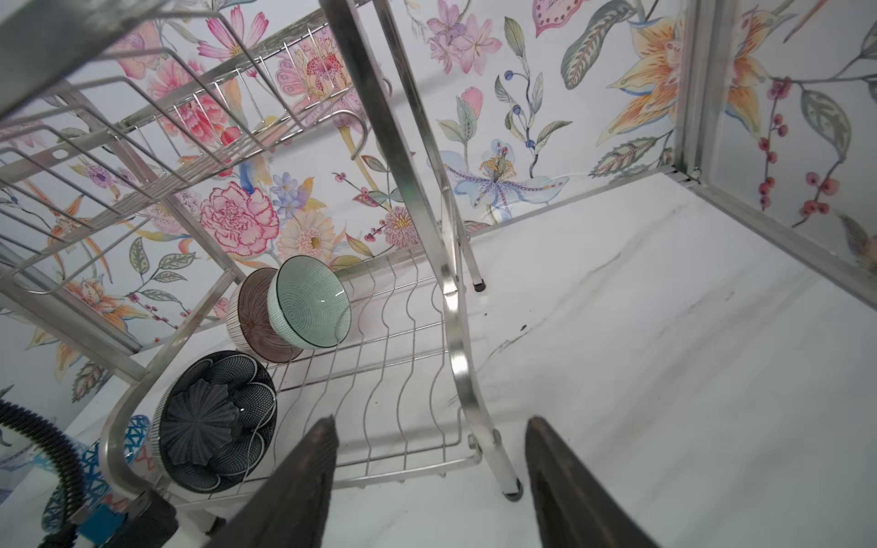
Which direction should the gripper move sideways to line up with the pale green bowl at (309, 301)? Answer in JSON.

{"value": "left"}

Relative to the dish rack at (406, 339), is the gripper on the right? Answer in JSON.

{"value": true}

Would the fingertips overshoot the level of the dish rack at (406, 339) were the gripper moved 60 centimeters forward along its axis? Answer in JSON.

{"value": true}

